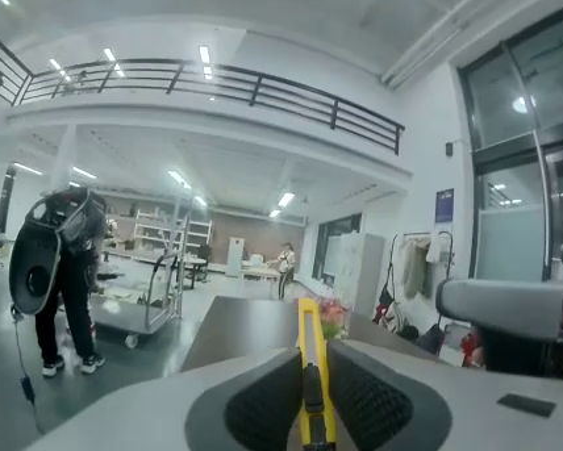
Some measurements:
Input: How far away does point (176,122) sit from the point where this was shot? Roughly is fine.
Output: ~2.3 m
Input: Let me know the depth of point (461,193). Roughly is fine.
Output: ~1.8 m
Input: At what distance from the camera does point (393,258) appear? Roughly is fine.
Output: ~2.7 m
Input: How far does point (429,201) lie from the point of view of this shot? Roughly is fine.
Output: ~2.3 m
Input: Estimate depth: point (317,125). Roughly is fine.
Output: ~2.6 m
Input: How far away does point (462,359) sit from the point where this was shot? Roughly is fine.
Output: ~1.1 m
